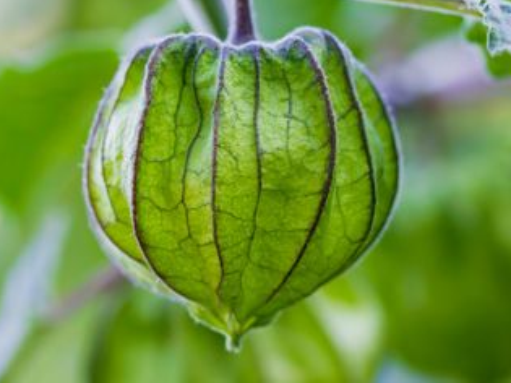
The width of the cape gooseberry at pixel [240, 171] is 0.03 meters.
Between the green leaf at pixel [21, 125] and the cape gooseberry at pixel [240, 171], the one closer to the camera is the cape gooseberry.
